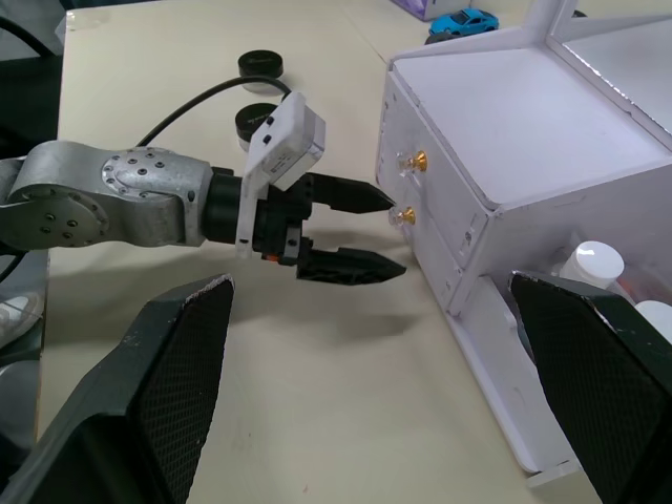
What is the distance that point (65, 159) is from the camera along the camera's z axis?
24.6cm

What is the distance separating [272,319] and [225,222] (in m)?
0.083

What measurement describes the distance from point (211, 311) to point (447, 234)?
0.674 feet

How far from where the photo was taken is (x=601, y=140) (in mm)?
250

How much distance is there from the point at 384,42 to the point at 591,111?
0.373m

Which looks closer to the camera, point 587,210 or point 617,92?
point 587,210

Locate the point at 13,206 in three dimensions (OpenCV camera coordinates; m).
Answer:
(-0.188, -0.024, 0.236)

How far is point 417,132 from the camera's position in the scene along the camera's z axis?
0.280m

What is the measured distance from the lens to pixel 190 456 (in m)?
0.074

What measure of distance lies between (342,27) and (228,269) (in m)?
0.433

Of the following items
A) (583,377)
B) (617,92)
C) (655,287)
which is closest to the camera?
(583,377)

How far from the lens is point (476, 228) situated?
0.232 meters

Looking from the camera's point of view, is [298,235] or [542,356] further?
[298,235]

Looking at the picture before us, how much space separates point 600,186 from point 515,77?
12.0 centimetres

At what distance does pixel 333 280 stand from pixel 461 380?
111 millimetres

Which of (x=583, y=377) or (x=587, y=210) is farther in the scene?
(x=587, y=210)

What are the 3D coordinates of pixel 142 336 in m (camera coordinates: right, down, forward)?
(-0.032, 0.015, 0.068)

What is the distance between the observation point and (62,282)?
0.324 m

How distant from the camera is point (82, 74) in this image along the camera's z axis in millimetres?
509

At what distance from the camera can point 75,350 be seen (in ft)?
0.952

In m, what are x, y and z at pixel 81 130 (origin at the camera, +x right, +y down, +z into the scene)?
(-0.276, -0.126, 0.438)

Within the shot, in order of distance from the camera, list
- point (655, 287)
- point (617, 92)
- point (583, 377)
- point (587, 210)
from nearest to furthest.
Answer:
point (583, 377) → point (587, 210) → point (617, 92) → point (655, 287)

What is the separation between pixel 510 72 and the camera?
29.8 centimetres
